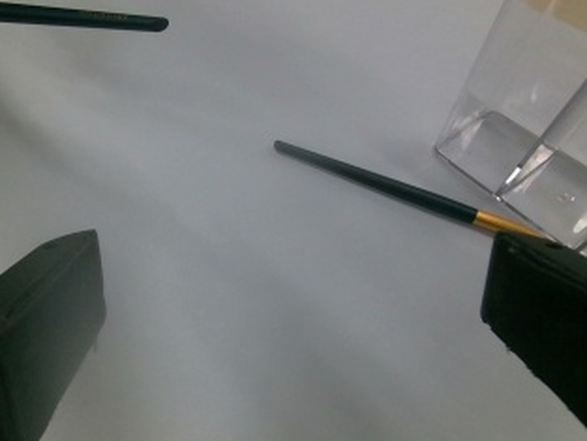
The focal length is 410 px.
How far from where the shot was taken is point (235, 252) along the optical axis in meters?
0.190

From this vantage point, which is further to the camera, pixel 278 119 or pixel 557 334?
pixel 278 119

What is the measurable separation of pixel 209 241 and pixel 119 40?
0.183 metres

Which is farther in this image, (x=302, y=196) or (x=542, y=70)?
(x=302, y=196)

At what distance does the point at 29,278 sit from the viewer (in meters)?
0.066

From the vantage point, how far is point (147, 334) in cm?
16.5

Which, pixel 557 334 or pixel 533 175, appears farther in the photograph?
pixel 533 175

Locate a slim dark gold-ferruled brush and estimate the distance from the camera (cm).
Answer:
(391, 192), 21.4 cm

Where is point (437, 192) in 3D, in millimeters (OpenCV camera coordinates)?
(74, -15, 219)

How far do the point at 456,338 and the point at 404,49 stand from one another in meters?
0.203

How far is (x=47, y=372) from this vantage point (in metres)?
0.067

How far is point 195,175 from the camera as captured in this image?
214 mm

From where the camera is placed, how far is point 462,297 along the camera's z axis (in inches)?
7.33

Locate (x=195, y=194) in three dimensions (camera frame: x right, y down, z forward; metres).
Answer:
(-0.051, -0.014, 0.208)

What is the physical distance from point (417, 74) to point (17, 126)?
0.825 ft

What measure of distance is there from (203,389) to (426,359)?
9.0 centimetres

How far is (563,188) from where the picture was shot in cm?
18.8

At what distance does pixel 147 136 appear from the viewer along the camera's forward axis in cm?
22.8
